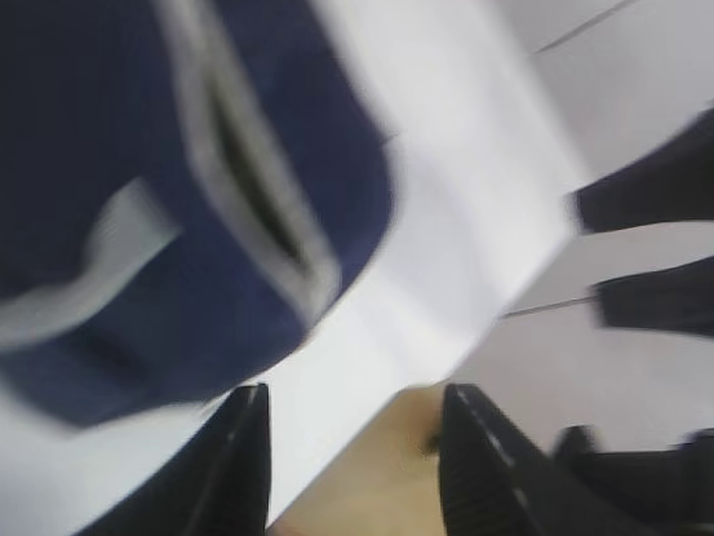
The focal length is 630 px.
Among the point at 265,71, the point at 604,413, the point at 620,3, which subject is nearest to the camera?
the point at 265,71

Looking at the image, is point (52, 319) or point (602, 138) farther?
point (602, 138)

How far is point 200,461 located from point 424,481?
5.223ft

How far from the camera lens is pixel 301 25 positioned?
0.25 m

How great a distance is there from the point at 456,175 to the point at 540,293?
2.020 feet

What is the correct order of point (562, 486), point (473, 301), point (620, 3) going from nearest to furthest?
point (562, 486), point (473, 301), point (620, 3)

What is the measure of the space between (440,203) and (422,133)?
7.0 centimetres

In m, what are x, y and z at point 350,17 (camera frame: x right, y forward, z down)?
(-0.006, 0.586, -0.231)

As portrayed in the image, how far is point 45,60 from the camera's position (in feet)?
0.61

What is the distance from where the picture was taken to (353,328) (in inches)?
19.46

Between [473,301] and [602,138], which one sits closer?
[473,301]

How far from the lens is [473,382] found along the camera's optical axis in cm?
147.2

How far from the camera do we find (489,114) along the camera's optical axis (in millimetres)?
704

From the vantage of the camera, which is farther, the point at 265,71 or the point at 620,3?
the point at 620,3

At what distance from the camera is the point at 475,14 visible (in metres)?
0.74

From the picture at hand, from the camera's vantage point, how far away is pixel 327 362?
0.47m

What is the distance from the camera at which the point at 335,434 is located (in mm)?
461

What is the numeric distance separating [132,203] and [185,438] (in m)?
0.24

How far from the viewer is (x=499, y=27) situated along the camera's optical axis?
0.77m

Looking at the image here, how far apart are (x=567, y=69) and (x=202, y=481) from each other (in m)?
0.92

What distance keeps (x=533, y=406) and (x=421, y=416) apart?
36.2 centimetres

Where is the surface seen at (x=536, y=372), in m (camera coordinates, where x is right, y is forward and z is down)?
(0.364, 1.304, 0.213)

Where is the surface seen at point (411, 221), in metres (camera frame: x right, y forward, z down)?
(0.049, 0.570, -0.042)
